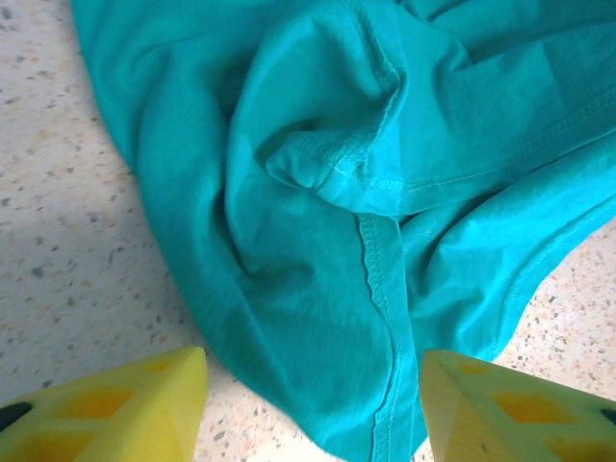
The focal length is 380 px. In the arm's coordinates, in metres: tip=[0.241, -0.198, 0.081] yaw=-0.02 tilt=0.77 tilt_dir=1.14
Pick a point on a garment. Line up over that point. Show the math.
Garment: at (369, 173)
Going straight down, the gripper lands at: (267, 351)
Gap right in the image ≈ 0.031 m
Gap up in the image ≈ 0.064 m
Image right, in the arm's axes = (cos(yaw), sin(yaw)) = (cos(-0.02), sin(-0.02)) = (1.000, -0.020)
Image up, in the arm's axes = (-sin(yaw), cos(yaw)) = (0.020, 1.000)
Move = gap right × image right + gap up × image up = 0.031 × (1.000, -0.020) + 0.064 × (0.020, 1.000) = (0.032, 0.063) m
Goal = tip + move = (0.241, -0.198) + (0.032, 0.063) = (0.273, -0.135) m
Length of the move = √(0.032² + 0.063²) = 0.071 m
Lined up before the move (within 0.02 m)? 0.071 ≥ 0.02, so no
